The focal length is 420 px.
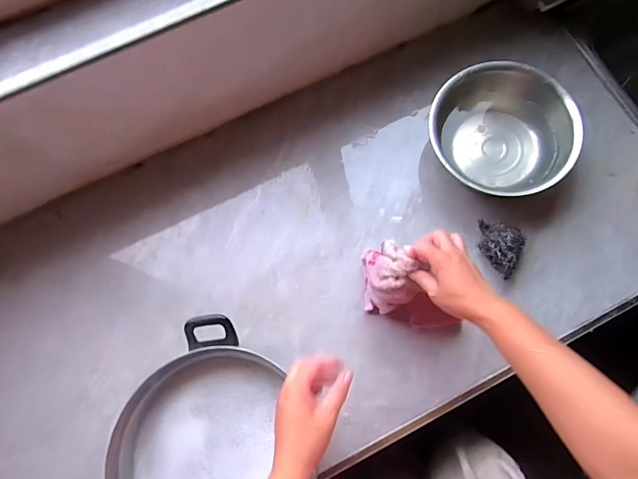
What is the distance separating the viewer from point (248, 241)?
0.724 meters

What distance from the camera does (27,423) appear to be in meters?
0.685

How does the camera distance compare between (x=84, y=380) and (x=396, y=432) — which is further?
(x=84, y=380)

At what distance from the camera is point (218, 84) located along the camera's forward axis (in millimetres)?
799

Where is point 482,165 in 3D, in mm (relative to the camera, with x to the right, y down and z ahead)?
(283, -127, 702)

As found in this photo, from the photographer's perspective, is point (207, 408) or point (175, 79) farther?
point (175, 79)

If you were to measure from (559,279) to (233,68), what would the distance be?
68.0 cm

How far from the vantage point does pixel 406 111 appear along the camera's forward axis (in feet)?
2.501

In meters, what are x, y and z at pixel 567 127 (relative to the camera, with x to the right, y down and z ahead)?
(0.391, -0.177, 0.629)

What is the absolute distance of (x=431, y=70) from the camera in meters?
0.776

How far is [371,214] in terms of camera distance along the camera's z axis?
2.335 feet

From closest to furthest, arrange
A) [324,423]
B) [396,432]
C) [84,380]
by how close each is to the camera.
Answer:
[324,423], [396,432], [84,380]

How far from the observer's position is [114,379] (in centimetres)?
68.1

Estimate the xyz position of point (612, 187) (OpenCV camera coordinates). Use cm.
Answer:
(48.4, -8.6, 65.0)

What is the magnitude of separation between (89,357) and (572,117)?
2.775 feet

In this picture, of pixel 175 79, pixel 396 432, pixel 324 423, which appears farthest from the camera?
pixel 175 79

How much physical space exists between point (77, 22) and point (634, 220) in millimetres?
855

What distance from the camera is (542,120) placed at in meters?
0.664

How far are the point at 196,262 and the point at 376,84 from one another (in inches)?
18.29

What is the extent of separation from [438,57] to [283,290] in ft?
1.715

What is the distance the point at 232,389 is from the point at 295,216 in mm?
287

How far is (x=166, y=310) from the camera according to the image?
2.306 ft
